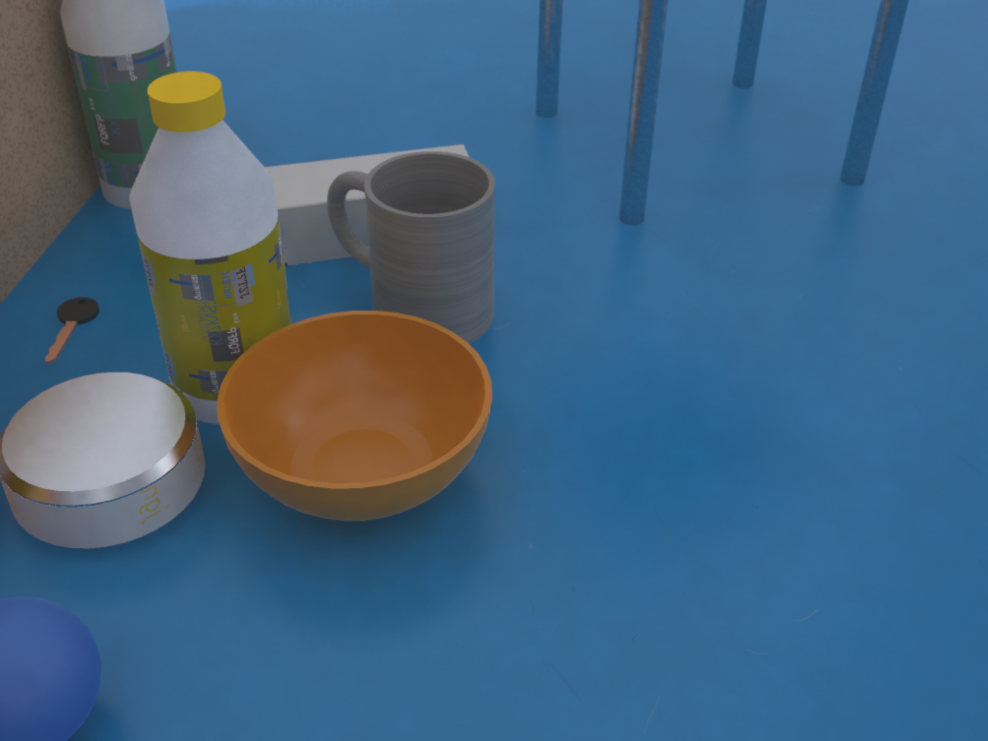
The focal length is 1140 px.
Estimate the depth separation of the key located at <72, 318> relative to the can located at <101, 460>.

Approximately 13.0 cm.

Can you tell how far the mug located at <425, 247> is from the camera?

Approximately 55.6 cm.

Estimate depth: the point at <782, 453>.

Approximately 53.9 cm.

What depth does the camera see the bowl located at <355, 413> at?

Approximately 55.0 cm.

Am I right that the point at <419, 357> is closer to the camera than the point at <116, 179>, or not?

Yes.

